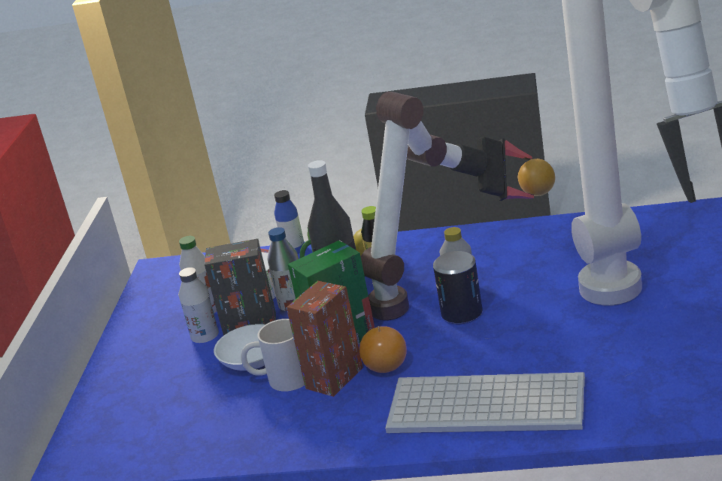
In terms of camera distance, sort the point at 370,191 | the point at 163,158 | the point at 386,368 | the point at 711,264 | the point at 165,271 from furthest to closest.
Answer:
the point at 370,191 > the point at 163,158 > the point at 165,271 > the point at 711,264 > the point at 386,368

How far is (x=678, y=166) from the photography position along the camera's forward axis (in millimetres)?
1661

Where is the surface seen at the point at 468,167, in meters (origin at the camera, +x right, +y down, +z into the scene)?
(0.203, -0.136, 2.277)

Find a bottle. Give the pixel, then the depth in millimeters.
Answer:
(288, 219), 2405 millimeters

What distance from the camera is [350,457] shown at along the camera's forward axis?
1849mm

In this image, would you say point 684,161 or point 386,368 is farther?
point 386,368

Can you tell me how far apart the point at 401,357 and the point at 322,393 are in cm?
14.5

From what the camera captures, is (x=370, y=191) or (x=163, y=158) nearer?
(x=163, y=158)

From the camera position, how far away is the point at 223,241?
4.062 metres

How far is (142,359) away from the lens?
219.4cm

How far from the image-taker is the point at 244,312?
2.181m

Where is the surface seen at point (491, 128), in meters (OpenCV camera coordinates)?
(0.398, -0.343, 3.692)

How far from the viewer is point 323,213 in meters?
2.097

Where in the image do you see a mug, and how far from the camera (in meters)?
(277,356), 1.998 meters

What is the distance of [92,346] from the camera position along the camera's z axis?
232.9 cm

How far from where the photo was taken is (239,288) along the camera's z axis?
2158mm

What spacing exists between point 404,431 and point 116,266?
879 millimetres

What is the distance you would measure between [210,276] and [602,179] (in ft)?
2.288

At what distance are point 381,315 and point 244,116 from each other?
313.8 centimetres
